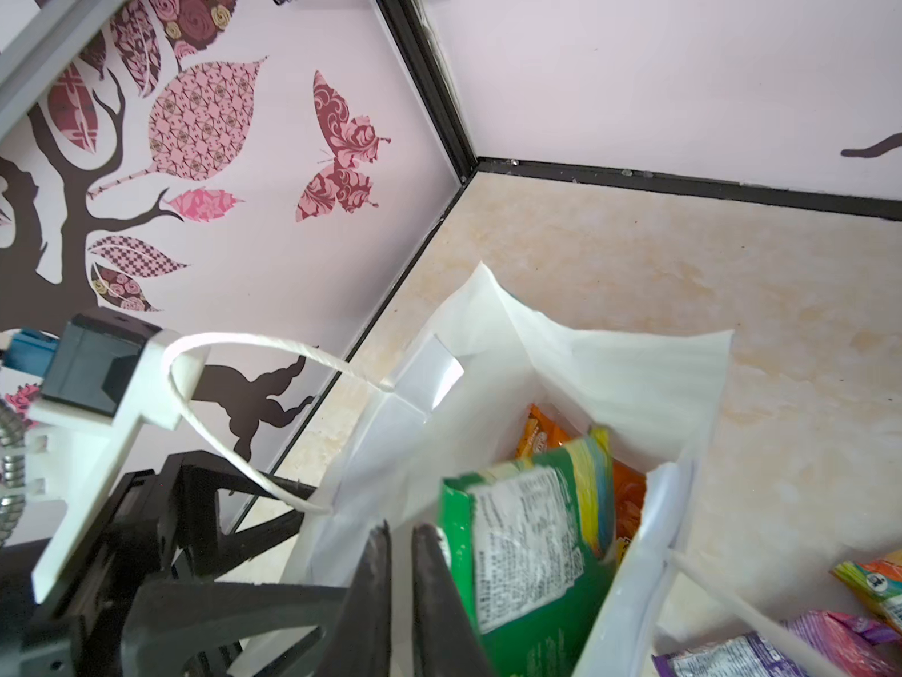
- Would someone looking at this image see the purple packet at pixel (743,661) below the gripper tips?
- Yes
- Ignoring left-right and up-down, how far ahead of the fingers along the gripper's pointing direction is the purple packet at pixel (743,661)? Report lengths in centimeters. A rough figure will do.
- Around 7 cm
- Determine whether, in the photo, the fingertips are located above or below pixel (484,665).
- Above
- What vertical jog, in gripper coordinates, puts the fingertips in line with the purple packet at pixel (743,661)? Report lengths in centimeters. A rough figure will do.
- 21 cm down
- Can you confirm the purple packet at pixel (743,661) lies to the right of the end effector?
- Yes
